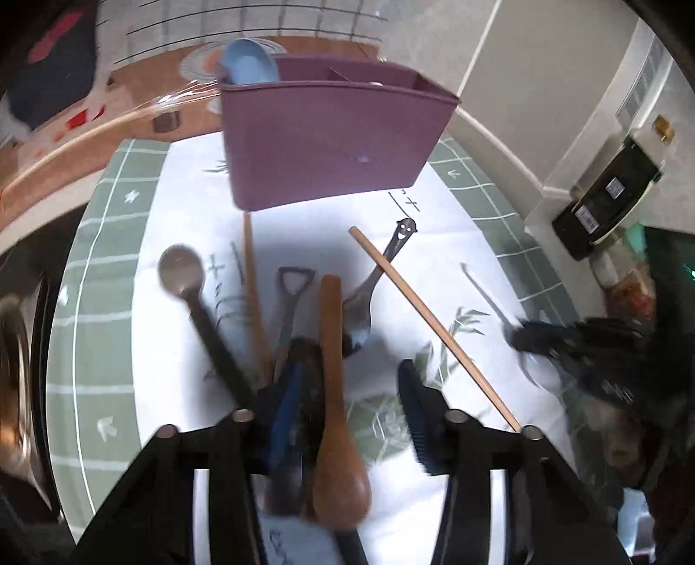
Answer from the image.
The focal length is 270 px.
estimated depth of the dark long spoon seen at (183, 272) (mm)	155
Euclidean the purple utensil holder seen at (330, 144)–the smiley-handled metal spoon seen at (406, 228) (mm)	95
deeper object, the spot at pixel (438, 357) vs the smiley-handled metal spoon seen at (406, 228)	smiley-handled metal spoon seen at (406, 228)
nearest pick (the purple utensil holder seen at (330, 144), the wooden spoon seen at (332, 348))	wooden spoon
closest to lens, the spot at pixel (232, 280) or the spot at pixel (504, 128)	spot at pixel (232, 280)
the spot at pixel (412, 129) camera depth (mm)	180
